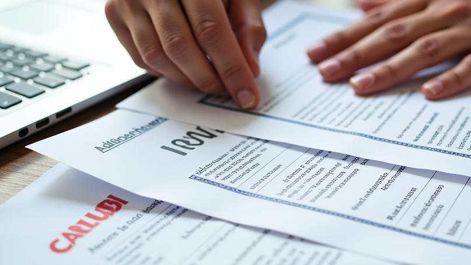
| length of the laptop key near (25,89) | 2.2 centimetres |
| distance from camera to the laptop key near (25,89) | 50.2 centimetres |
